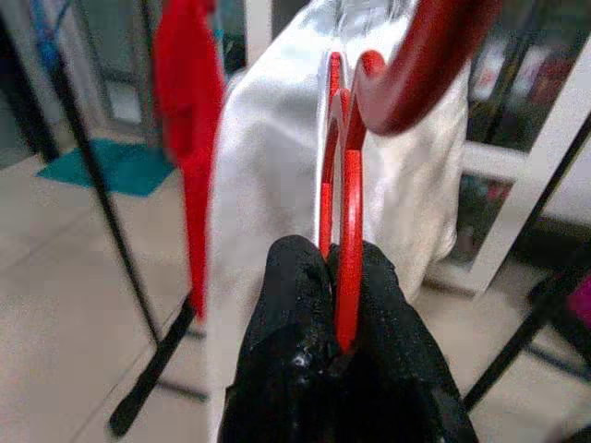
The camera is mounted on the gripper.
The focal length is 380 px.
distance from camera to the surface at 268,312 (centimeters): 6.5
estimated depth of the surface at 462,55 (centimeters): 4.7
the surface at 321,288 distance from viewpoint (centimeters): 7.0
depth of the surface at 523,77 (centimeters): 76.8
depth of the surface at 80,138 (centimeters): 56.2
estimated 3D distance, the surface at 361,299 to the surface at 295,305 (centimeters): 1.4
estimated depth of the surface at 295,305 (centimeters): 6.4
